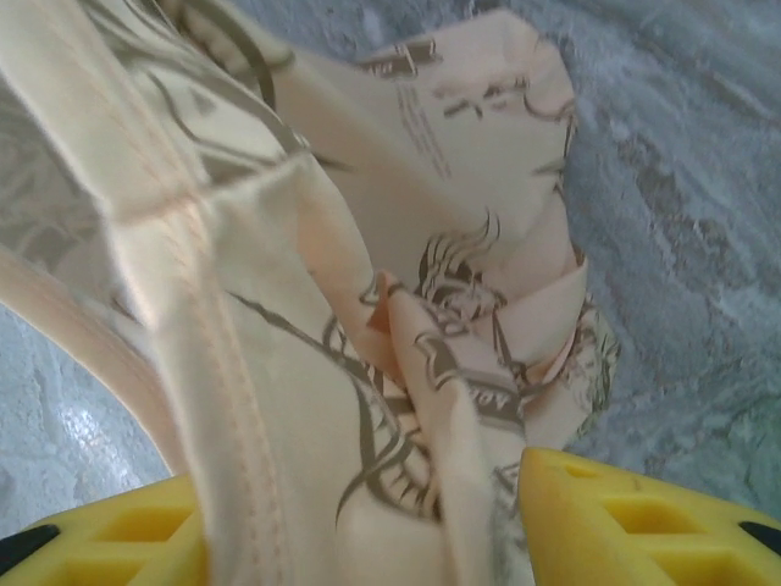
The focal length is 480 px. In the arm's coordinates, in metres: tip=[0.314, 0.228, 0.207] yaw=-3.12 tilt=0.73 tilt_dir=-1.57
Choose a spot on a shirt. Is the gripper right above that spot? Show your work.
Shirt: at (403, 368)
Going straight down, the gripper lands at: (396, 471)
Error right in the image ≈ 0.003 m
Error up in the image ≈ 0.026 m
Image right, in the arm's axes = (cos(yaw), sin(yaw)) = (cos(-3.12), sin(-3.12)) = (-1.000, -0.022)
Image up, in the arm's axes = (-sin(yaw), cos(yaw)) = (0.022, -1.000)
Move = error right × image right + error up × image up = 0.003 × (-1.000, -0.022) + 0.026 × (0.022, -1.000) = (-0.002, -0.026) m
Goal = tip + move = (0.314, 0.228) + (-0.002, -0.026) = (0.312, 0.202) m
Length of the move = √((-0.002)² + (-0.026)²) = 0.026 m
Lined up (within 0.02 m)? 0.026 ≥ 0.02, so no
